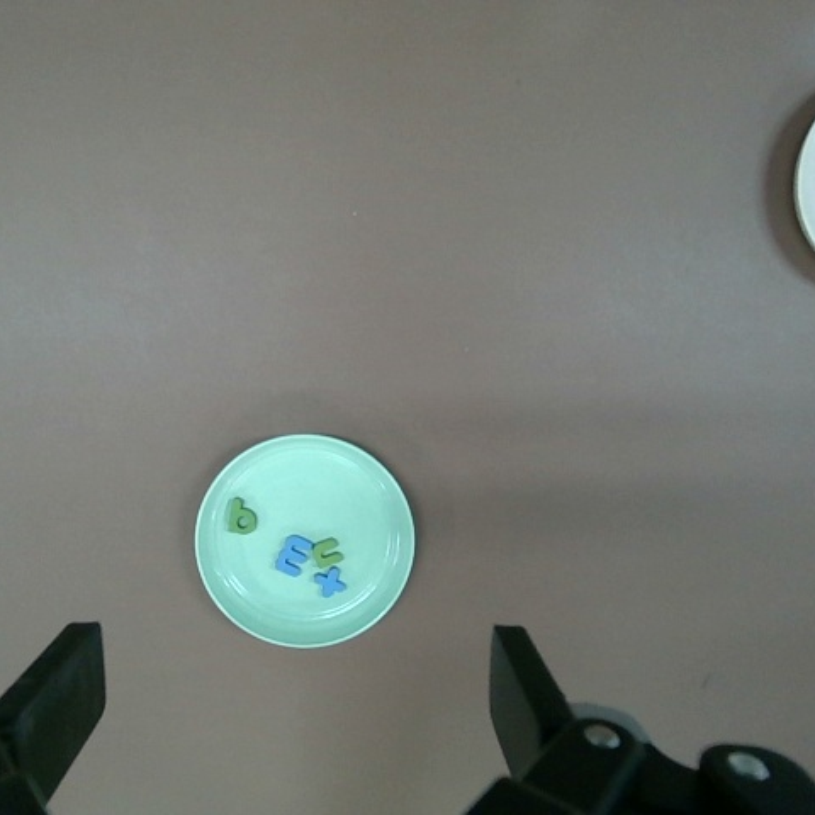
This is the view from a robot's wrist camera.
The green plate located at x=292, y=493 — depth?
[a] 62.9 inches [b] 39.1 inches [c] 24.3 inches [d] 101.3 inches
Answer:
[c]
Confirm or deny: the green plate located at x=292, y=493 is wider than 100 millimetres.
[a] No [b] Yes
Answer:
[b]
